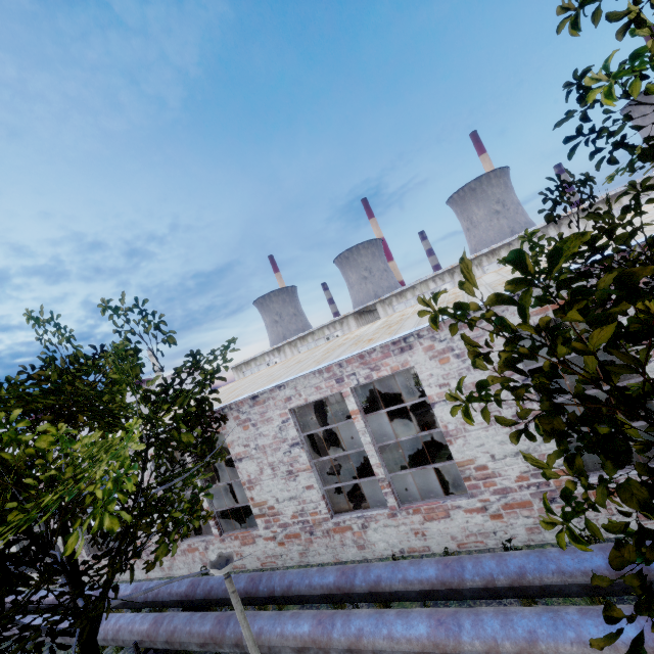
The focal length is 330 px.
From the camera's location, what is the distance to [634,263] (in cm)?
323

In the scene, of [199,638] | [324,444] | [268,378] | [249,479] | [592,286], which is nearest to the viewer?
[592,286]

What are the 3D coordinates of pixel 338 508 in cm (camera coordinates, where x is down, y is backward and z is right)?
(639, -1152, 41)

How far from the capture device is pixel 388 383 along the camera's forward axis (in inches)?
797

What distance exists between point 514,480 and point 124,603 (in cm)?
1078

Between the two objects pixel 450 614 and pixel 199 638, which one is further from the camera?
pixel 199 638

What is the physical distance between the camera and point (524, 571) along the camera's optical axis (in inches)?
191

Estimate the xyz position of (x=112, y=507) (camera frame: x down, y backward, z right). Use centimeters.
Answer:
(183, -331, -217)

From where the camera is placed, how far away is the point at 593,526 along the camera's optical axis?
1.72 m

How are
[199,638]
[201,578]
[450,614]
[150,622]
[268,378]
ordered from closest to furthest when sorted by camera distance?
[450,614], [199,638], [150,622], [201,578], [268,378]

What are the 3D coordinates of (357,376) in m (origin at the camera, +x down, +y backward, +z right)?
(1.22, -8.07, 0.74)

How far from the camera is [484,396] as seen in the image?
6.13ft

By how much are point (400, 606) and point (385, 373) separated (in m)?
4.70

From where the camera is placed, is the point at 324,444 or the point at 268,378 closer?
the point at 268,378

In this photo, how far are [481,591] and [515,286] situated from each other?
236 inches

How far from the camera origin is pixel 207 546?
10.9m

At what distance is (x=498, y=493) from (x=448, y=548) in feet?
5.28

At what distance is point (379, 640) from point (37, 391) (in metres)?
6.84

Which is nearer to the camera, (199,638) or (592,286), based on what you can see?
(592,286)

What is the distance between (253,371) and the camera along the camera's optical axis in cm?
4147

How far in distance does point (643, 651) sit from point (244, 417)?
31.0 feet

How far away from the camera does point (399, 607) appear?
6.62 m

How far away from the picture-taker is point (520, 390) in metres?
1.54
